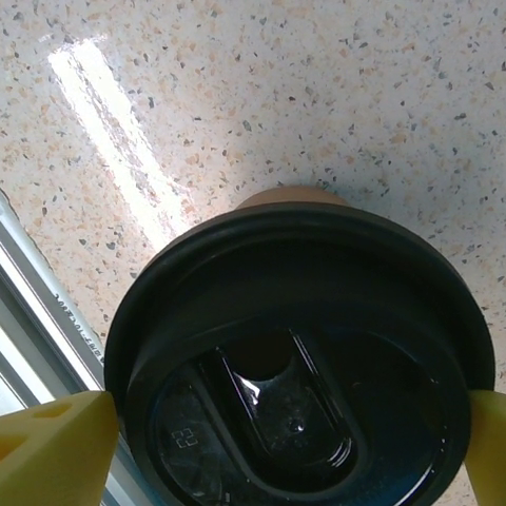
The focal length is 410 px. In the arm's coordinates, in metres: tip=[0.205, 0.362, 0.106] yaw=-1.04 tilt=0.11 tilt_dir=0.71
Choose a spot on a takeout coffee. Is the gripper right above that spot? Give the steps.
Takeout coffee: pixel (299, 359)
Going straight down, the gripper lands at: (285, 410)
Gap right in the image: about 0.003 m
Gap up in the image: about 0.018 m
Image right, in the arm's axes = (cos(yaw), sin(yaw)) = (cos(-1.04), sin(-1.04)) = (0.506, -0.862)
Image up, in the arm's axes = (-sin(yaw), cos(yaw)) = (0.862, 0.506)
Move = gap right * image right + gap up * image up = 0.003 * (0.506, -0.862) + 0.018 * (0.862, 0.506) = (0.017, 0.007) m
New position = tip + move = (0.205, 0.362) + (0.017, 0.007) = (0.222, 0.369) m
Distance to move = sqrt(0.017^2 + 0.007^2) = 0.018 m
Lined up (within 0.02 m)? 0.018 < 0.02, so yes
